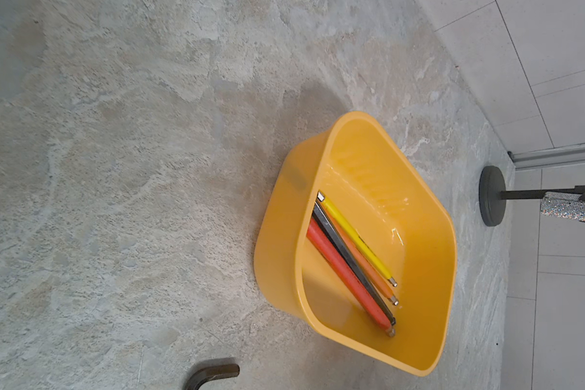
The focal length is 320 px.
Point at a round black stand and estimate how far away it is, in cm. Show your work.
Location: (490, 178)
Edge pixels: (492, 166), (492, 225)
Size in pixels = 225 − 166 = 59 px
Real size ≈ 10.8 cm
Distance = focal length × real size / size in pixels = 320 × 10.8 / 59 = 58.6 cm
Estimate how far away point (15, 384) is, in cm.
15.7
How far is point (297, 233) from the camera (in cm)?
20.4
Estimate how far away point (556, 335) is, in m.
0.666
